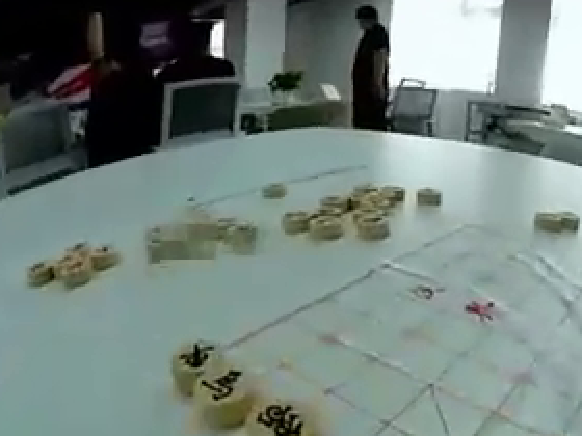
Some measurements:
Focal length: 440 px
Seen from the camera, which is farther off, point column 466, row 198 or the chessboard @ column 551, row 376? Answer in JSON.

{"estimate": "point column 466, row 198"}

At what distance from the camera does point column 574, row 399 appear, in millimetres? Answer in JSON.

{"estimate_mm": 146}

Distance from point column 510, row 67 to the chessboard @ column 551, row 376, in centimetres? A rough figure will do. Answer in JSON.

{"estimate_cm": 522}

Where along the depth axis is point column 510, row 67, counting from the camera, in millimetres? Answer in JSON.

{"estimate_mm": 4457}

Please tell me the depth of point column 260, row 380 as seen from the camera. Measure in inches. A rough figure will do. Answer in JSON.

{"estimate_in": 7}

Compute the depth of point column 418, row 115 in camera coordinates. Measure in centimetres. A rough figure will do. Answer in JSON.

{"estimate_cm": 441}

